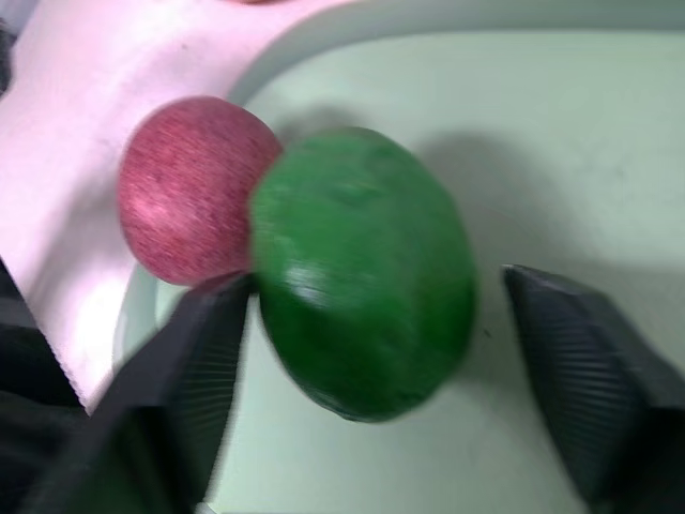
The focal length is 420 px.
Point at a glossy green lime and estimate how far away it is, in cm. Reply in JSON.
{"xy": [362, 261], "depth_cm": 7.8}
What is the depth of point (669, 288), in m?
0.096
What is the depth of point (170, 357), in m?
0.064
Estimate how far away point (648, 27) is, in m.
0.115
